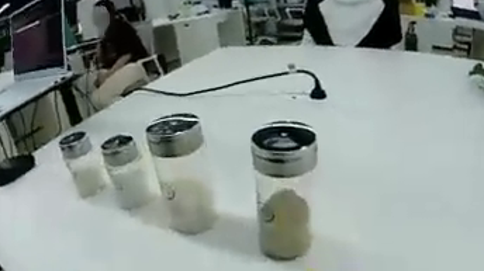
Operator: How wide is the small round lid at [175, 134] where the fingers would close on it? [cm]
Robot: 5.2 cm
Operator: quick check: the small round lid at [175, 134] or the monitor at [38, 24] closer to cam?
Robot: The small round lid
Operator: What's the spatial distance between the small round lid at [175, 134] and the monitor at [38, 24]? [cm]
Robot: 74.7 cm
